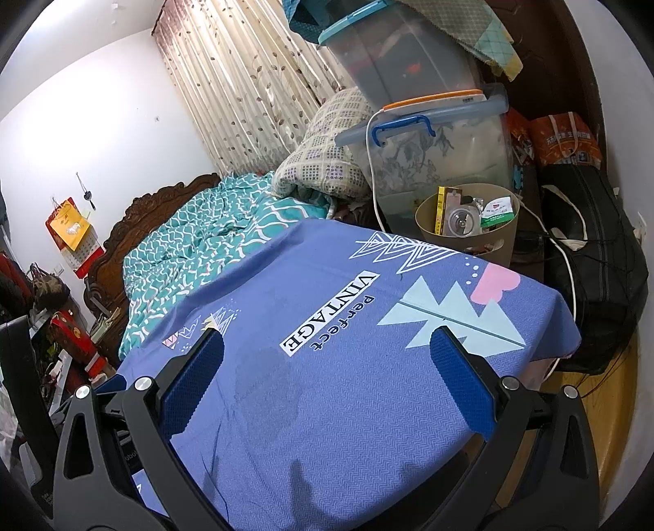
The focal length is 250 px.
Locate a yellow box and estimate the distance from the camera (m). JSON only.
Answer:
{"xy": [442, 208], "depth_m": 0.484}

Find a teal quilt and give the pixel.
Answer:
(196, 241)

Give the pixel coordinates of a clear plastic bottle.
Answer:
(460, 223)

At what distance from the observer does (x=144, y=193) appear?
1.836m

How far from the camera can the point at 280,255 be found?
0.630 meters

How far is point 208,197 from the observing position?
2.077 meters

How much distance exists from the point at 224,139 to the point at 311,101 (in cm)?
114.5

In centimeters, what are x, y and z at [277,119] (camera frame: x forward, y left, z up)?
(152.8, 33.8, 99.8)

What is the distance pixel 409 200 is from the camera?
25.44 inches

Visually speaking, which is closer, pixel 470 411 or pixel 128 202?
pixel 470 411

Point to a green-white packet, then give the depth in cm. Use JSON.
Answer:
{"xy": [497, 210], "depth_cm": 37.1}

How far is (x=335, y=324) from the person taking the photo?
32.3 centimetres

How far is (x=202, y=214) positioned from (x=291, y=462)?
2.079 metres

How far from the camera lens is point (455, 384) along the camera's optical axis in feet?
0.275

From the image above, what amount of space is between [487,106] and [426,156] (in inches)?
7.89

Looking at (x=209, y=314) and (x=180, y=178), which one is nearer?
(x=209, y=314)

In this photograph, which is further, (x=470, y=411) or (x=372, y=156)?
(x=372, y=156)

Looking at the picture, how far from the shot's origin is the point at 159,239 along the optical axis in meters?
1.741

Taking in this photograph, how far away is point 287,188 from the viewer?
2.954ft

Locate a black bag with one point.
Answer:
(593,262)

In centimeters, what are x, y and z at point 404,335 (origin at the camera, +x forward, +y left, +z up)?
(25.6, -8.4, -7.8)

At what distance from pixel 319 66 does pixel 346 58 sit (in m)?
0.811

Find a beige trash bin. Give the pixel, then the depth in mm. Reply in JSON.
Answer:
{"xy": [499, 237], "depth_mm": 344}
